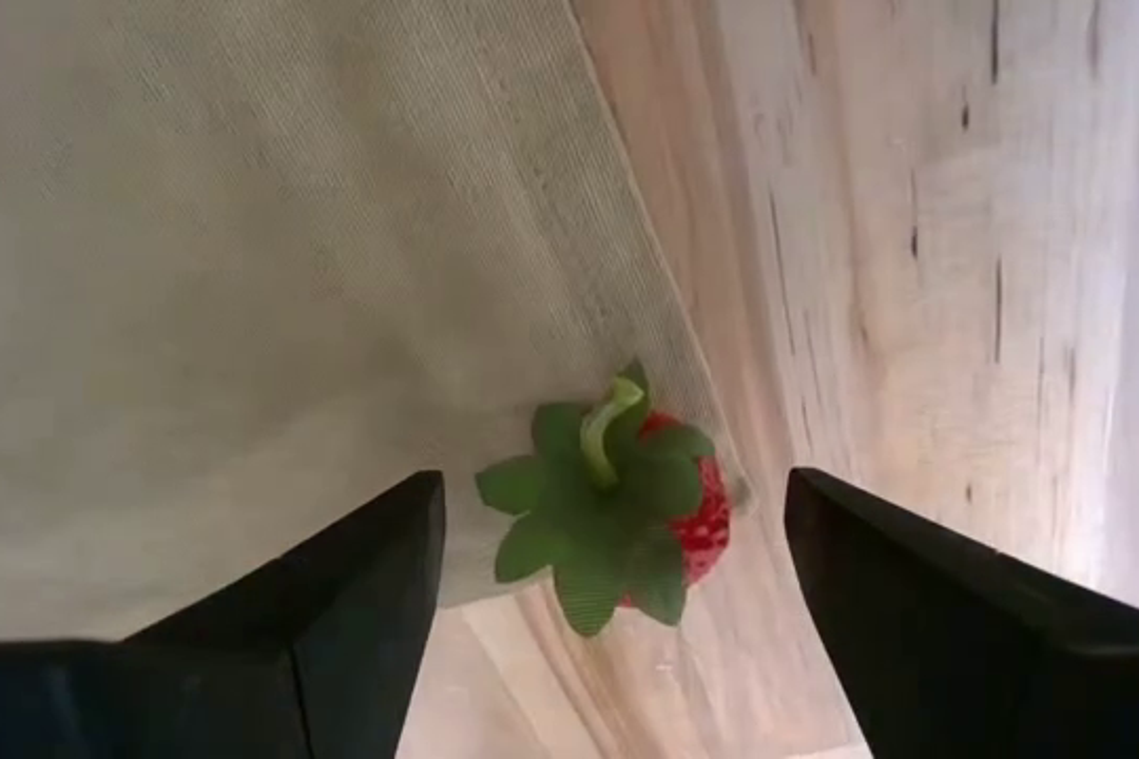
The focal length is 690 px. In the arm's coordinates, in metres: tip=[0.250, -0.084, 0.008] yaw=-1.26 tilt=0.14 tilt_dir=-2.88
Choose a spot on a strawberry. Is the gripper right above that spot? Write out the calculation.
Strawberry: pixel (623, 507)
Spot straight below the gripper: (618, 464)
Offset right in the image ~ 0.000 m
Offset up in the image ~ -0.006 m
Image right, in the arm's axes = (cos(yaw), sin(yaw)) = (cos(-1.26), sin(-1.26)) = (0.306, -0.952)
Image up, in the arm's axes = (-sin(yaw), cos(yaw)) = (0.952, 0.306)
Move = offset right * image right + offset up * image up = 0.000 * (0.306, -0.952) + (-0.006) * (0.952, 0.306) = (-0.006, -0.002) m
Target = tip + move = (0.250, -0.084) + (-0.006, -0.002) = (0.244, -0.086) m
Distance to move = sqrt((-0.006)**2 + (-0.002)**2) = 0.006 m
Lined up (within 0.02 m)? 0.006 < 0.02, so yes
